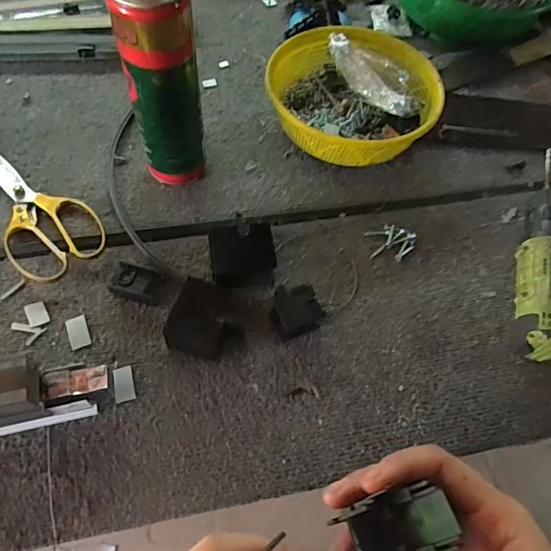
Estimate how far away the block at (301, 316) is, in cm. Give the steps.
Endpoints: (283, 285), (284, 341)
Physical size ~ 5.3 cm
Size in the image = sqrt((284 - 283)**2 + (341 - 285)**2) = 56 px
Focal length ~ 470 px
Depth = focal length * physical size / size in the image = 470 * 5.3 / 56 = 44.5 cm
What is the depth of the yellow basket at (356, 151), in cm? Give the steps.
Endpoints: (266, 93), (445, 93)
Physical size ~ 20.7 cm
Size in the image = 445 - 266 = 179 px
Depth = focal length * physical size / size in the image = 470 * 20.7 / 179 = 54.4 cm
